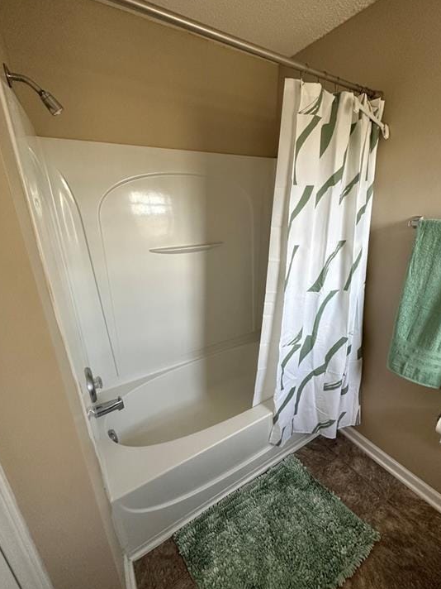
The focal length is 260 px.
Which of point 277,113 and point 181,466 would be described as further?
point 277,113

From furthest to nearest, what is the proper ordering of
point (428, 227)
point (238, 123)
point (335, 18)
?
point (238, 123) > point (335, 18) > point (428, 227)

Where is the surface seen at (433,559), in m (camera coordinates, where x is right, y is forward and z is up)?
(0.92, 1.08, -1.14)

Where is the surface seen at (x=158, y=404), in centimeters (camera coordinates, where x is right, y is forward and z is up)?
(-42, 175, -74)

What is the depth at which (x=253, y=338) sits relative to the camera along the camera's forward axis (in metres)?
2.13

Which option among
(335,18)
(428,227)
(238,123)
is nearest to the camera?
(428,227)

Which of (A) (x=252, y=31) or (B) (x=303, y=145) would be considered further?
(A) (x=252, y=31)

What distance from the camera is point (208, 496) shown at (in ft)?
4.19

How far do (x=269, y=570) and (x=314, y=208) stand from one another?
1.54 metres

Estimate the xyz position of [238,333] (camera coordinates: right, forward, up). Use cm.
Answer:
(15, 208, -32)

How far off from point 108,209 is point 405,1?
1632 mm

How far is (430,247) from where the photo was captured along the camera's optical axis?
101 cm

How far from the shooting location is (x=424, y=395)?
122 centimetres

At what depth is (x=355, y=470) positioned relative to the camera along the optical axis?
1.45m

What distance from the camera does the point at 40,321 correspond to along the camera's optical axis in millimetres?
531

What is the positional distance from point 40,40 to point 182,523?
2.31 meters

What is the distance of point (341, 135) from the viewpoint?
3.46 feet

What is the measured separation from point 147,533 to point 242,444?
54cm

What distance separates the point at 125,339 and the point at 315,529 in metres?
1.39

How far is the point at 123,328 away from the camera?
1.61 metres

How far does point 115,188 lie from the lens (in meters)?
1.41

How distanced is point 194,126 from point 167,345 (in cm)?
140
